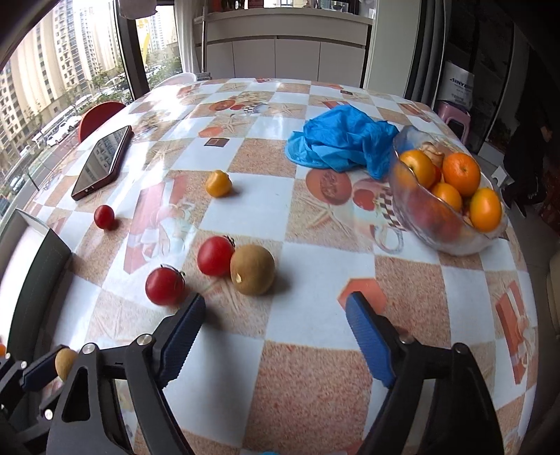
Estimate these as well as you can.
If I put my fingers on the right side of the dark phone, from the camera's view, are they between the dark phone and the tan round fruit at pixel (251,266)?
yes
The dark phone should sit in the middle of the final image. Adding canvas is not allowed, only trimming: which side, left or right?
right
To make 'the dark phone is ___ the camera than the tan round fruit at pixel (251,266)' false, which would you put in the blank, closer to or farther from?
closer to
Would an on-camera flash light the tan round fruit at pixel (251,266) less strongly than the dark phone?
no
